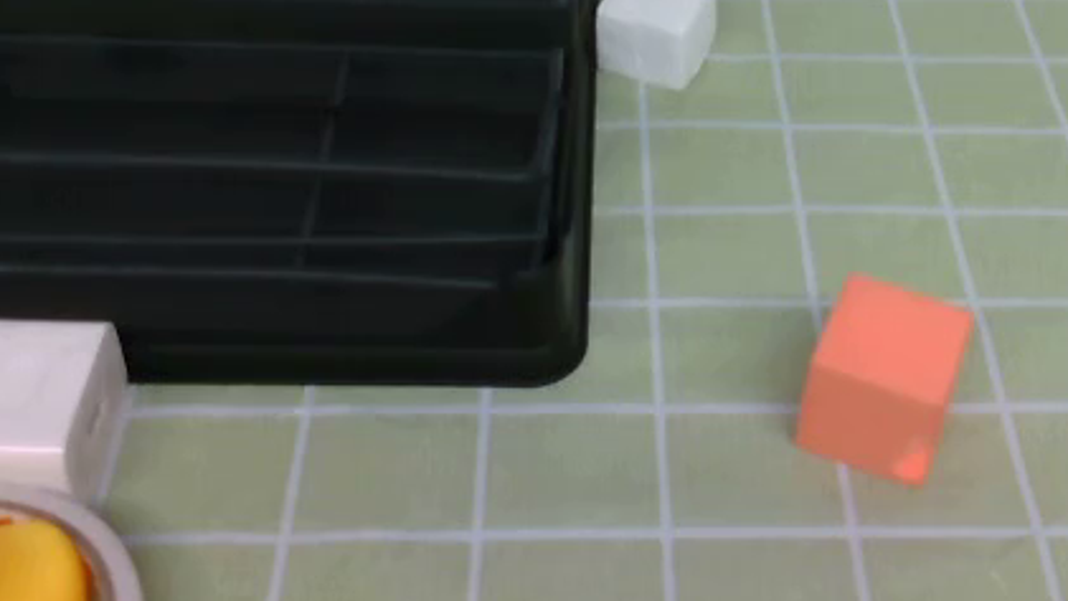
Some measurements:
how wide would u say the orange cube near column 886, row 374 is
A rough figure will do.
0.04 m
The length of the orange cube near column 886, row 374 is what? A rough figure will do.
0.05 m
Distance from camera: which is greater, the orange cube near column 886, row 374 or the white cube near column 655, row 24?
The white cube
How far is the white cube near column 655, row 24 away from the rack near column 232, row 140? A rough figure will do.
0.14 m
